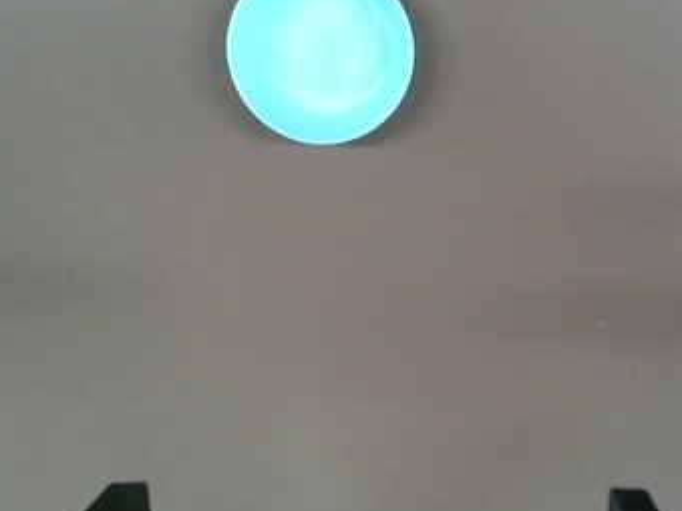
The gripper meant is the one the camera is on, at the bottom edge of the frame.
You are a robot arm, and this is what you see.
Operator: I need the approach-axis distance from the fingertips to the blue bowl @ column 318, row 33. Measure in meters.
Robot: 0.39 m or so.
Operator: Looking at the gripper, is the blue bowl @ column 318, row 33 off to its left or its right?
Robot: Confirmed: left.
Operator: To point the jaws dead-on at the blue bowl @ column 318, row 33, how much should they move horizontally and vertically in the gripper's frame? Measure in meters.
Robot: Move 0.07 m left and 0.15 m up.
